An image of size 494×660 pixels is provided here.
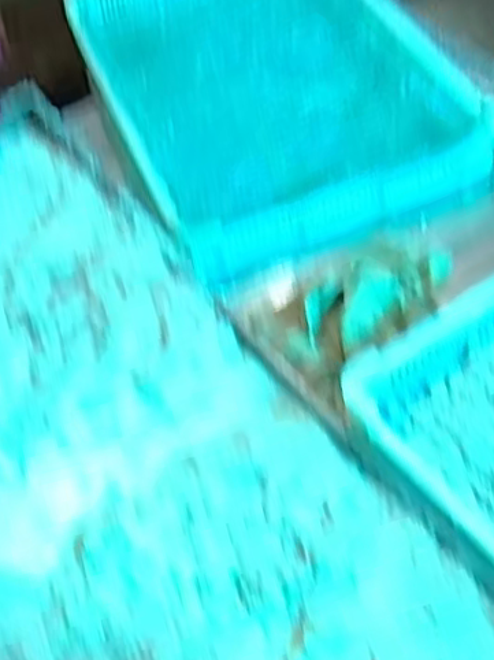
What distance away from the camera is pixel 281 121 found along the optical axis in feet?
3.460

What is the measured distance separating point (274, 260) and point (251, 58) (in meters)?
0.379

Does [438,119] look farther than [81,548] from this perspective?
Yes

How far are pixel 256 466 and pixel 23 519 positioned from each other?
0.617ft

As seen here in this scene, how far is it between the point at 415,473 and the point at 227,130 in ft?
1.930

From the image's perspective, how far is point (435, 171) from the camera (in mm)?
950

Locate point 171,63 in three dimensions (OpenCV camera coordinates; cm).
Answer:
(-10.6, -36.7, 115.3)

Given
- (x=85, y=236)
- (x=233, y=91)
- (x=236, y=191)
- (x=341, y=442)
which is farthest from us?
(x=233, y=91)

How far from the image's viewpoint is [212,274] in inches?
35.58

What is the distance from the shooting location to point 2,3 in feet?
8.245

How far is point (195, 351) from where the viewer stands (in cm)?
72.0

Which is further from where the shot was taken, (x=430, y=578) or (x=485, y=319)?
(x=485, y=319)

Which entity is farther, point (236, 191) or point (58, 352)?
point (236, 191)

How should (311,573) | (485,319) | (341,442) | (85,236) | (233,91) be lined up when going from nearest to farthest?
(311,573) → (341,442) → (485,319) → (85,236) → (233,91)

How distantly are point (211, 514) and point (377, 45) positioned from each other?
757mm

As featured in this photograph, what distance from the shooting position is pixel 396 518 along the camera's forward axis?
611mm

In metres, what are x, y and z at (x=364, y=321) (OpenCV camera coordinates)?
(0.108, -0.007, 0.759)

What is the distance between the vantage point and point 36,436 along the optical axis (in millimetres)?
656

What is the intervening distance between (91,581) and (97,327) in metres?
0.248

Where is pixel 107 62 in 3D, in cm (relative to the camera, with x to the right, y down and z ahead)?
(-19.7, -37.4, 116.3)

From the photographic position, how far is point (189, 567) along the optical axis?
0.584 m

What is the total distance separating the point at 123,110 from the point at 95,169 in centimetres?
16.0

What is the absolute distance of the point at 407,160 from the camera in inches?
36.33
